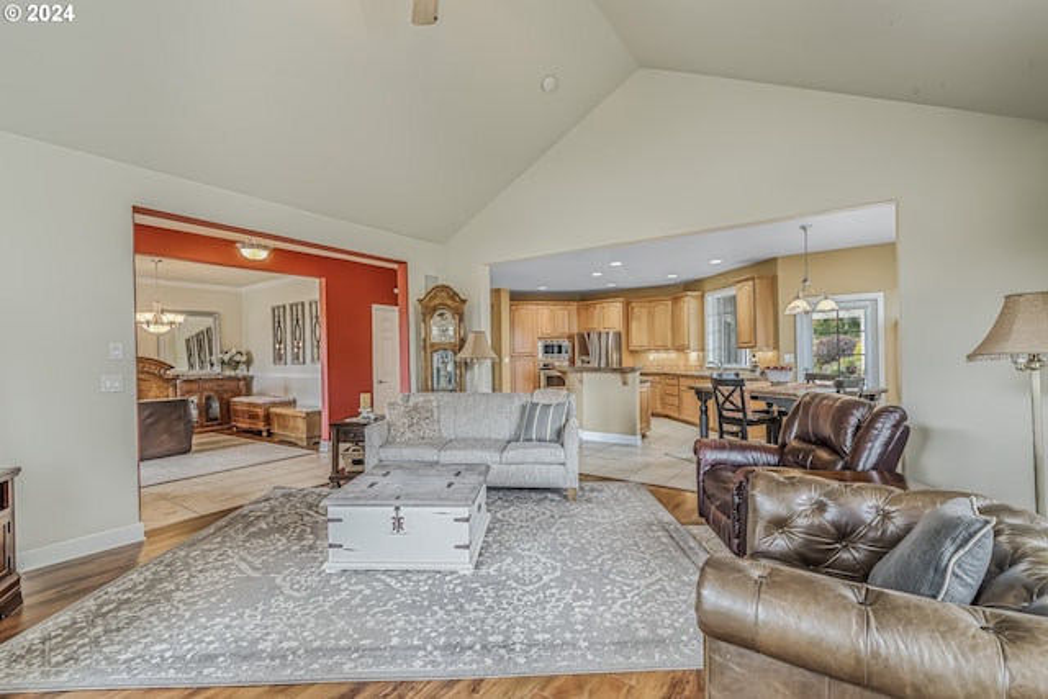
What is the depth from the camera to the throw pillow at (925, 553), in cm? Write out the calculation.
Opposite edges: (873, 567), (989, 566)
Physical span across the view ~ 29.4 cm
Span in pixels = sqrt((989 - 873)**2 + (567 - 566)**2) = 116 px
Focal length ~ 460 px
Distance = focal length * physical span / span in pixels = 460 * 29.4 / 116 = 116.6 cm
